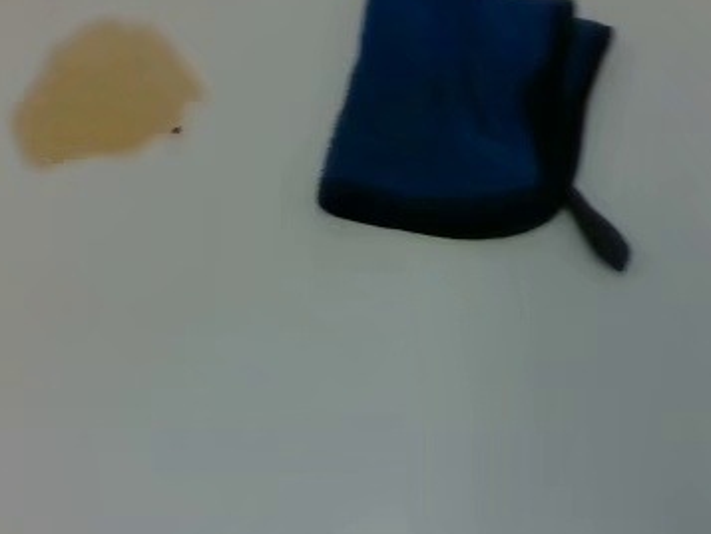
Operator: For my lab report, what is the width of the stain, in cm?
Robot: ~8.0 centimeters
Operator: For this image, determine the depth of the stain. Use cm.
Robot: ~53.8 centimeters
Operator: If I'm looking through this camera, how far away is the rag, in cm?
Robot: ~51.4 centimeters
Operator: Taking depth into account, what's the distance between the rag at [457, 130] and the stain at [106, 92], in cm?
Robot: ~15.7 centimeters
